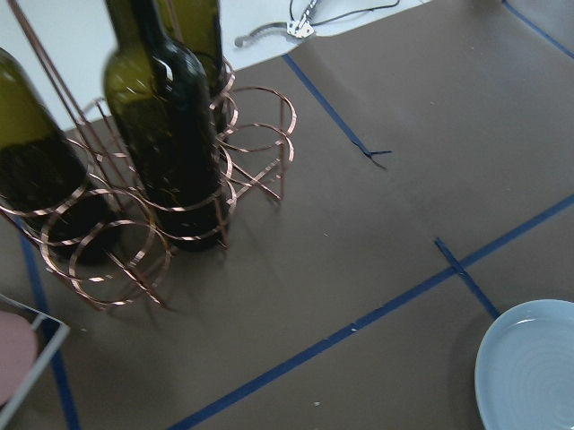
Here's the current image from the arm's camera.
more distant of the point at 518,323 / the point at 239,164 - The point at 239,164.
